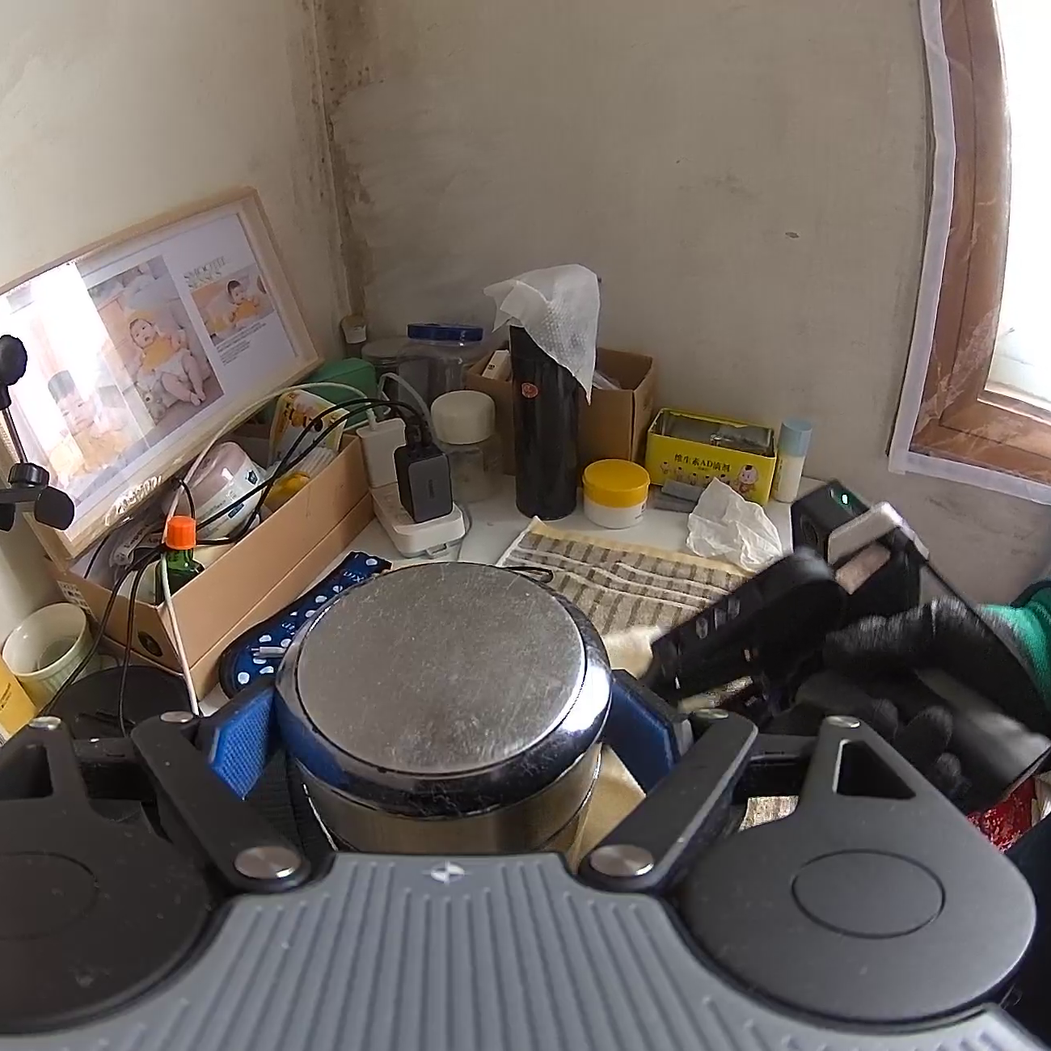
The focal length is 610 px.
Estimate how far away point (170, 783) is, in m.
0.072
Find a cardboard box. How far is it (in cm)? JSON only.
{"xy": [685, 462], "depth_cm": 59.3}
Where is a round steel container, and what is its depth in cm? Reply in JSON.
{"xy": [443, 702], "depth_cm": 10.8}
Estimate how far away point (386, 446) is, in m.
0.598
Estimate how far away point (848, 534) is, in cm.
22.9
